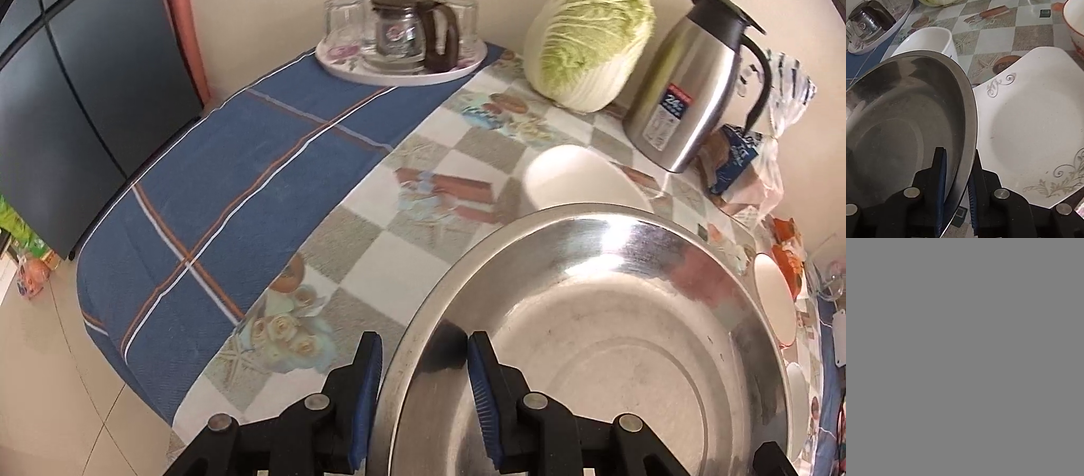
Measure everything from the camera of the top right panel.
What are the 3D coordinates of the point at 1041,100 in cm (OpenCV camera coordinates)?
(9.1, -2.0, 22.9)

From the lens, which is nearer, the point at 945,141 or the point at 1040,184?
the point at 945,141

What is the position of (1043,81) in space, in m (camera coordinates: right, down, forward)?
(0.097, -0.045, 0.234)

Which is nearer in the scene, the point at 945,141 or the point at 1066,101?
the point at 945,141

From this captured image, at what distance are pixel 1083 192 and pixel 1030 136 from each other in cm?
8.7

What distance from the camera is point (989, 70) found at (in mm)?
295

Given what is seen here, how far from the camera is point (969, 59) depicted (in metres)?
0.324

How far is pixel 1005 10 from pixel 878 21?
35.0 centimetres

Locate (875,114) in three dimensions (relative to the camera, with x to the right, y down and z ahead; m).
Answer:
(-0.102, -0.004, 0.216)

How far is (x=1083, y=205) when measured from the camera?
14.3 cm

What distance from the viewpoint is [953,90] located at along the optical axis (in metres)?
0.151

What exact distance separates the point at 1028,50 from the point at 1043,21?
2.91 inches

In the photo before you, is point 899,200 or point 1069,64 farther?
point 1069,64

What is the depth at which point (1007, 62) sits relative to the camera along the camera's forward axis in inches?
11.36

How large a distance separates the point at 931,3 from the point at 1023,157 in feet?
1.361

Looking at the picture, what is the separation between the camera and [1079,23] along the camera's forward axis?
0.788 feet

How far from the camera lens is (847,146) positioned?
0.214m

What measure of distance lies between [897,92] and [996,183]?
158 mm

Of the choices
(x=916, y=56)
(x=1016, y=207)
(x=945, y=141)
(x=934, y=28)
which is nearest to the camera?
(x=1016, y=207)

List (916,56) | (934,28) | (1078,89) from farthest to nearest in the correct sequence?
(934,28) > (1078,89) > (916,56)

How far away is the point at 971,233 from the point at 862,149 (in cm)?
14.9

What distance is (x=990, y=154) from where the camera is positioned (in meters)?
0.226

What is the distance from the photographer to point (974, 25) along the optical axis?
36.2cm
